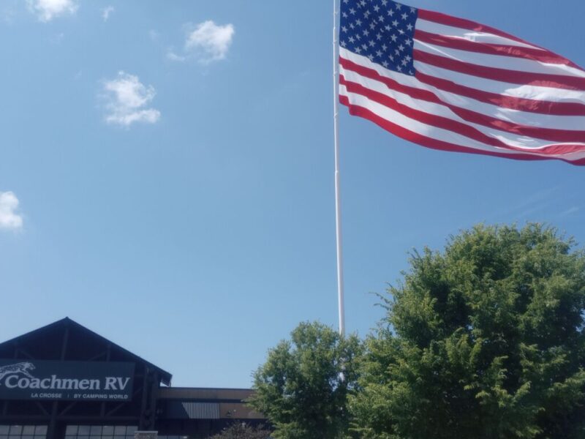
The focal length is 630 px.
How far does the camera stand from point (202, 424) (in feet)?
126

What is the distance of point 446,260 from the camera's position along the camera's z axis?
61.1 ft

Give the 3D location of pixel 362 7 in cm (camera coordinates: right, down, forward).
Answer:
(190, -575, 1697)

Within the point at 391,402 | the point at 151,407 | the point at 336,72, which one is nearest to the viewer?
the point at 391,402

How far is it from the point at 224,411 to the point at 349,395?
73.5ft

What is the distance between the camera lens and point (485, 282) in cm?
1724

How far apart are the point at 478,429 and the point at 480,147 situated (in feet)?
23.0

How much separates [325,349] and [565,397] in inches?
409

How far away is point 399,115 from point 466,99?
1663 millimetres

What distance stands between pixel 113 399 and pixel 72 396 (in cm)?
228

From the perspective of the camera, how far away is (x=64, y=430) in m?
38.3

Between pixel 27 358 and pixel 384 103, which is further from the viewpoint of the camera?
pixel 27 358

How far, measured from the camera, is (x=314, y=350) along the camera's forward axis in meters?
24.2

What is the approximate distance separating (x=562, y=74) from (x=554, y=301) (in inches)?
234

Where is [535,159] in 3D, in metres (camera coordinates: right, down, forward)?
(5.56, -1.36, 14.24)

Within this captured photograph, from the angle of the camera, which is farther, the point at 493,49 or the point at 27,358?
the point at 27,358

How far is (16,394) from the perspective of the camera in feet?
116

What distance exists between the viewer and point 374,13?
16830 mm

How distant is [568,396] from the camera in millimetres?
15350

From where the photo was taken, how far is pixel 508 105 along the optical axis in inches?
589

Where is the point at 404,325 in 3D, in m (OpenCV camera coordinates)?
(2.99, 2.83, 16.74)

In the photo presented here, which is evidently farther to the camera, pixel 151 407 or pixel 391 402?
pixel 151 407

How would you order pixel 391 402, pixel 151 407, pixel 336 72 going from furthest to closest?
pixel 151 407, pixel 336 72, pixel 391 402
